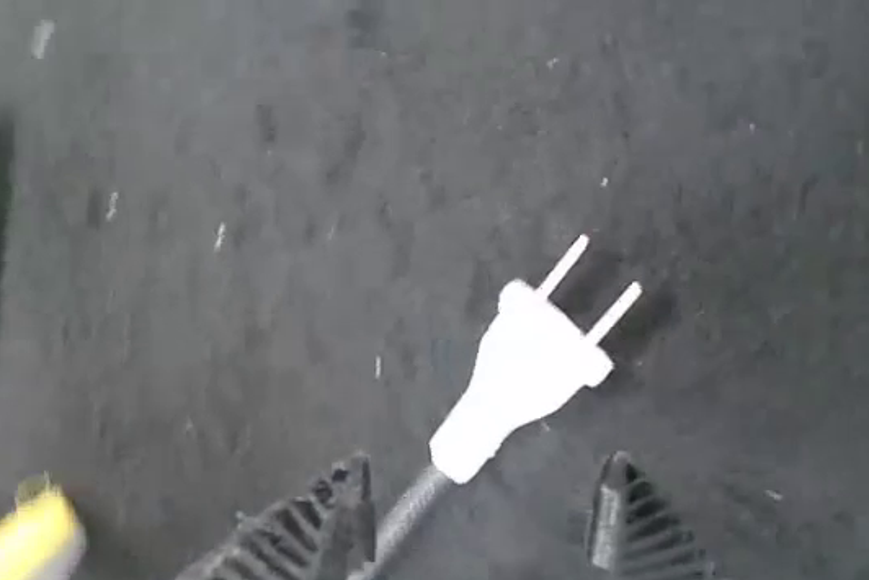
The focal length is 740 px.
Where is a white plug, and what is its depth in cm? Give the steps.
Pixel: (536, 358)
Endpoints: (495, 319), (559, 406)
Size in pixels = √((559 − 495)² + (406 − 319)²) = 108 px
True size ≈ 2.2 cm
Distance from the camera = focal length × true size / size in pixels = 740 × 2.2 / 108 = 15.1 cm
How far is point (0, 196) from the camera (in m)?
0.180
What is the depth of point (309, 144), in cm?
15.7
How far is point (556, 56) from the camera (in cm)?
14.1
